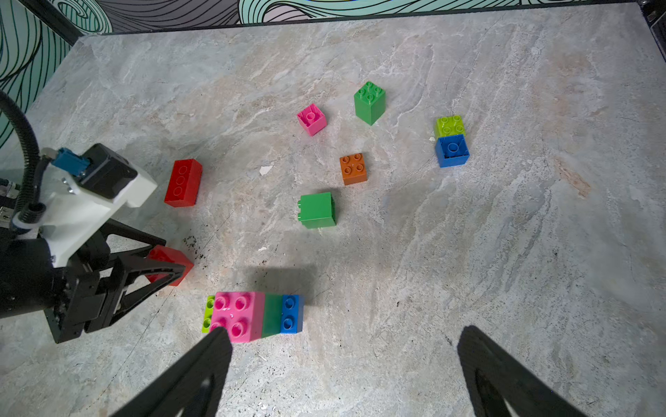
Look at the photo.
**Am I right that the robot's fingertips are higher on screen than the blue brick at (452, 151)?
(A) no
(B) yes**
A

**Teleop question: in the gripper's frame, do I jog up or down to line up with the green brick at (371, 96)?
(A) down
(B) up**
B

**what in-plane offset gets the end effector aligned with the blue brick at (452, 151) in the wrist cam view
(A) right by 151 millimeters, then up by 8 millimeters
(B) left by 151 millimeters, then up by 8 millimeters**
A

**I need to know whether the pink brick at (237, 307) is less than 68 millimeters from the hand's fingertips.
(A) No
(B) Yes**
A

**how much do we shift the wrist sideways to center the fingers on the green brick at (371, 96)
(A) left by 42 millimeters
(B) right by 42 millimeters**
B

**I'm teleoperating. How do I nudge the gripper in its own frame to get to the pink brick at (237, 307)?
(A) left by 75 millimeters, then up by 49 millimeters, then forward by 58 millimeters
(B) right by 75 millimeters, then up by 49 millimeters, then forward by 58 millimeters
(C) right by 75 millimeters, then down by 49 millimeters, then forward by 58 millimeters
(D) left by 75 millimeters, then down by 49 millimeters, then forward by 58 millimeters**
D

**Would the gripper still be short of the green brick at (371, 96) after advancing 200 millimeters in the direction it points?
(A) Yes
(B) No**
A

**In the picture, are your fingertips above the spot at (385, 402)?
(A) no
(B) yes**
B

